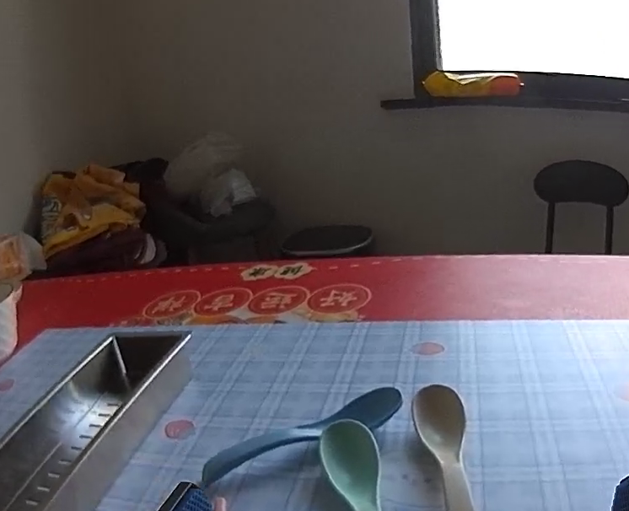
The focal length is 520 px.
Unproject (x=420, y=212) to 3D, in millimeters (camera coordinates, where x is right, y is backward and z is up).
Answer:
(280, -1381, 120)

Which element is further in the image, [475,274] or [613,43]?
[613,43]

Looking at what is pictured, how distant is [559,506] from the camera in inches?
9.61

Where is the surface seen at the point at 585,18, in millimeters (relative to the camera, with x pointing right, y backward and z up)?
(726, -1244, 721)

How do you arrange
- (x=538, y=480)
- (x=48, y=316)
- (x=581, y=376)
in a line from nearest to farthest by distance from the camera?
(x=538, y=480) < (x=581, y=376) < (x=48, y=316)

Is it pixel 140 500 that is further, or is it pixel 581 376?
pixel 581 376

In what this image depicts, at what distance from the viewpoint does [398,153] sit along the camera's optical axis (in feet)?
4.45

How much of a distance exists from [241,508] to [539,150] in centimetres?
123.2

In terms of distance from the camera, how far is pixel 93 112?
1.33 metres

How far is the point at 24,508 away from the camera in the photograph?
0.30m

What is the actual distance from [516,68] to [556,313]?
109.8 centimetres

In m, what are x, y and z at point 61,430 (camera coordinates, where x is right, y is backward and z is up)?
(-0.217, -0.381, -0.133)

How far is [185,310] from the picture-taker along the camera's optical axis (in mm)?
617

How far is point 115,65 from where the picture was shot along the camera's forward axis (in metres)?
1.43

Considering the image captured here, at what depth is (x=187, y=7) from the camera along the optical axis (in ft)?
4.51

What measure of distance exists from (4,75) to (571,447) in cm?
126.9

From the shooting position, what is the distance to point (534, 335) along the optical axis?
0.44 metres

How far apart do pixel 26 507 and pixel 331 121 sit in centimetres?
122.0

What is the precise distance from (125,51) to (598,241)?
4.831 ft

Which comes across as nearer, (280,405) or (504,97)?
(280,405)

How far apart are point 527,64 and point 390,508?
1.38 m

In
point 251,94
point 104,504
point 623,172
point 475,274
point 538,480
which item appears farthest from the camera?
point 251,94

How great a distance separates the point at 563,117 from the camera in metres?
1.22
